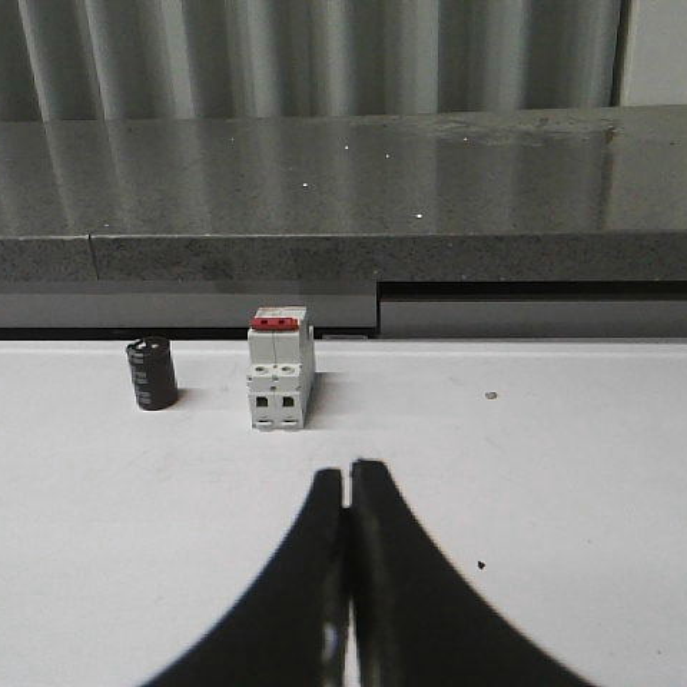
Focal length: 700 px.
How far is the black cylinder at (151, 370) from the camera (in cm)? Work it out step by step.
Physical size ≈ 5.3 cm
Endpoints: (145, 338), (160, 410)
Size in the image = √((160 - 145)² + (410 - 338)²) = 74 px
Distance from the camera = focal length · physical size / size in the image = 700 · 5.3 / 74 = 50.1 cm
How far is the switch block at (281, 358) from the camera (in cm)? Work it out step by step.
Physical size ≈ 8.4 cm
Endpoints: (281, 307), (281, 428)
Size in the image = 428 - 307 = 121 px
Distance from the camera = focal length · physical size / size in the image = 700 · 8.4 / 121 = 48.6 cm
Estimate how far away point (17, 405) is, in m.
0.522
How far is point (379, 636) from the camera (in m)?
0.071
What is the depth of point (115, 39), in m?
1.044
